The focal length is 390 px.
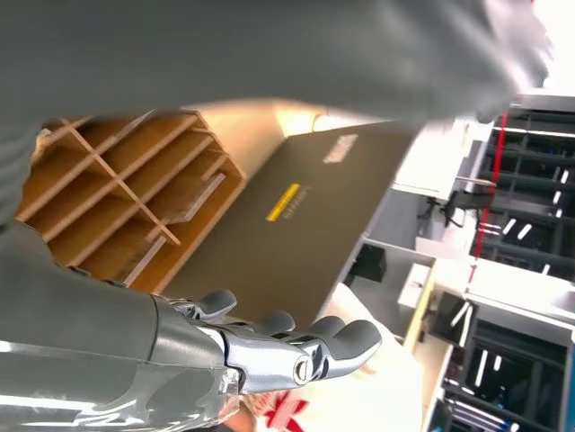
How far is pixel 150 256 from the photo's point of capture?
304mm

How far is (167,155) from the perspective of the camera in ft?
1.116

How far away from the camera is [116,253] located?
0.301 m

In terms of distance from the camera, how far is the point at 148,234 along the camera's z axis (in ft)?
1.016

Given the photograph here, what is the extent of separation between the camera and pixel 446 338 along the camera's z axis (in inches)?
108.81

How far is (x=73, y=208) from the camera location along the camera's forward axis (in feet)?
0.898

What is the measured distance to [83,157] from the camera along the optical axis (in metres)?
0.283

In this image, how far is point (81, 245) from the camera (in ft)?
0.906
